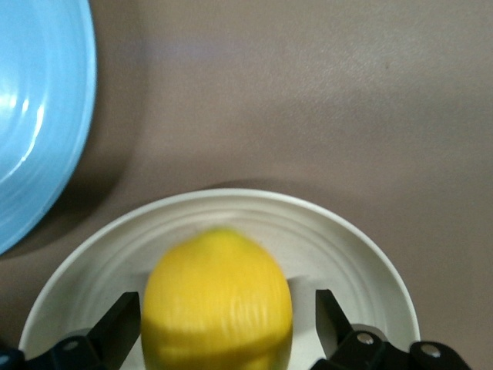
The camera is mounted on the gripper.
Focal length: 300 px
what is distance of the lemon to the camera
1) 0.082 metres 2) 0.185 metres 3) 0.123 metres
3
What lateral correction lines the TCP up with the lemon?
0.002 metres to the left
